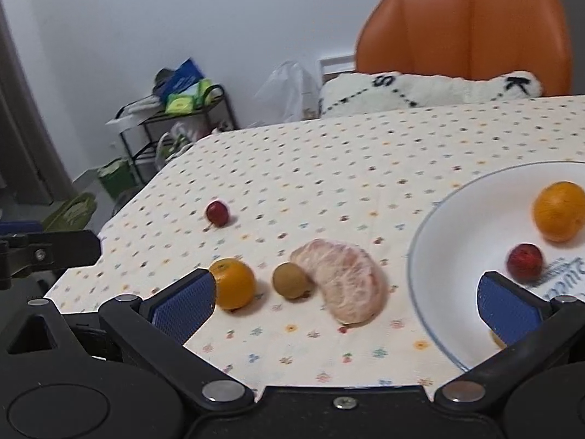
If I want a cropped picture showing the brown round fruit @ (291, 282) without the orange @ (562, 205), should I cut from the right or left side?

right

From the viewpoint of someone facing the lens, which side is the brown round fruit @ (291, 282) on when compared to the small red fruit @ (526, 259), left or right?

right

If this picture were rotated 90 degrees clockwise, which of the orange @ (562, 205) or the brown round fruit @ (291, 282) would be further left?

the brown round fruit

